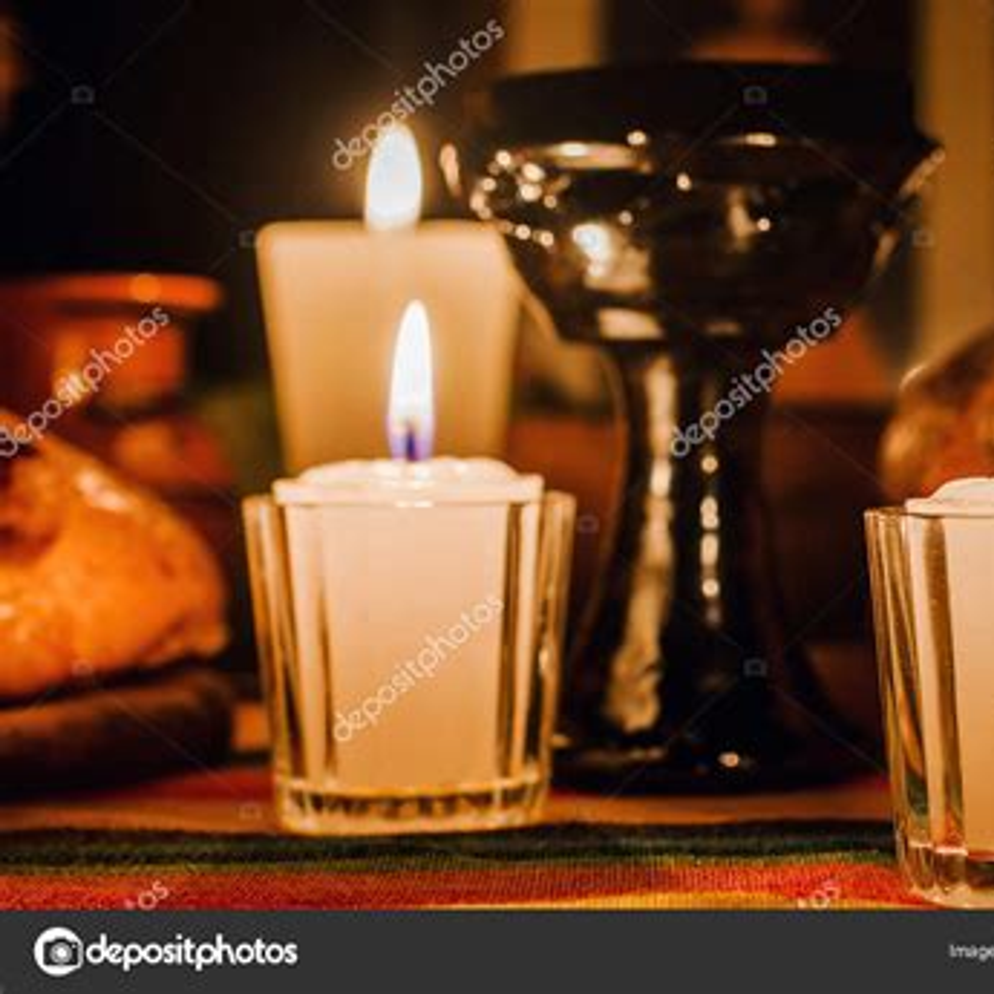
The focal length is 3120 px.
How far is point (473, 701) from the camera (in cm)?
58.4
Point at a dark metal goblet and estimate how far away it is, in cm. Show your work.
Position in the image: (690, 352)
Edge pixels: (695, 64), (695, 785)
Apparent size = 785 - 64 = 721 px
Actual size ≈ 14.4 cm
Distance = focal length * actual size / apparent size = 3120 * 14.4 / 721 = 62.3 cm
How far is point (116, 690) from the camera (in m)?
0.642
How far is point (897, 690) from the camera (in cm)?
52.6
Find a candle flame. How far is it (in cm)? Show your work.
Position in the image: (413, 387)
Edge pixels: (410, 459), (416, 301)
Apparent size = sqrt((416 - 410)^2 + (459 - 301)^2) = 158 px
Actual size ≈ 3.0 cm
Distance = focal length * actual size / apparent size = 3120 * 3.0 / 158 = 59.2 cm
